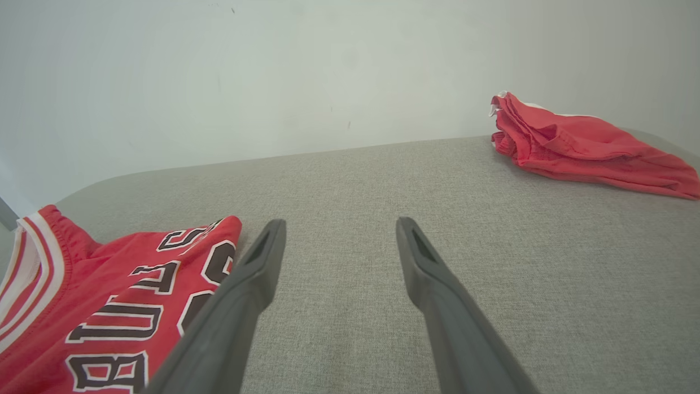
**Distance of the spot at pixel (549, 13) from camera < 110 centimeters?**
Yes.

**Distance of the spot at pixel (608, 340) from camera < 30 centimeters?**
Yes.

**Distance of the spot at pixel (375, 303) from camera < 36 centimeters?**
Yes.

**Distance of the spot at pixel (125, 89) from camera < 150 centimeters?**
Yes.

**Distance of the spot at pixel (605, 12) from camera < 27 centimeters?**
No.

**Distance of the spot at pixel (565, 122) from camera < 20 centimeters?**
No.

